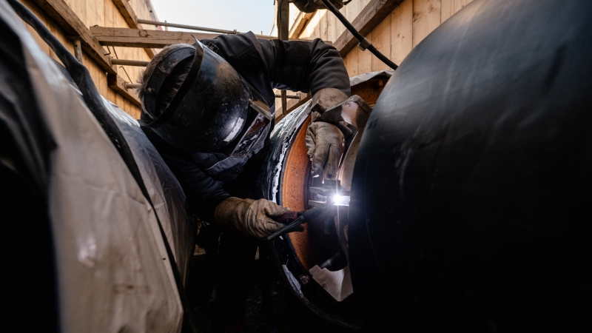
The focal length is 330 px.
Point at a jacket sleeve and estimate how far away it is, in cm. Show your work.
Pixel: (283, 61)
Endpoints: (202, 41), (348, 76)
Apparent span = √((348 - 202)² + (76 - 41)²) = 150 px
Actual span ≈ 59.7 cm
Depth = focal length × actual span / apparent span = 330 × 59.7 / 150 = 131.3 cm
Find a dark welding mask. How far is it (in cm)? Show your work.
Pixel: (206, 106)
Endpoints: (149, 78), (265, 132)
Apparent span = √((265 - 149)² + (132 - 78)²) = 128 px
Actual span ≈ 37.3 cm
Depth = focal length × actual span / apparent span = 330 × 37.3 / 128 = 96.2 cm
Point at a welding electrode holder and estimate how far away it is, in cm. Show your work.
Pixel: (298, 221)
Endpoints: (267, 240), (323, 208)
Apparent span = √((323 - 267)² + (240 - 208)²) = 64 px
Actual span ≈ 17.4 cm
Depth = focal length × actual span / apparent span = 330 × 17.4 / 64 = 89.7 cm
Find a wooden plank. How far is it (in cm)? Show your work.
Pixel: (148, 38)
Endpoints: (90, 31), (330, 42)
Apparent span = √((330 - 90)² + (42 - 31)²) = 240 px
Actual span ≈ 154.8 cm
Depth = focal length × actual span / apparent span = 330 × 154.8 / 240 = 212.9 cm
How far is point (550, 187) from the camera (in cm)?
39.2
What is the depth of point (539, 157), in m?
0.398
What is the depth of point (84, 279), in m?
0.468
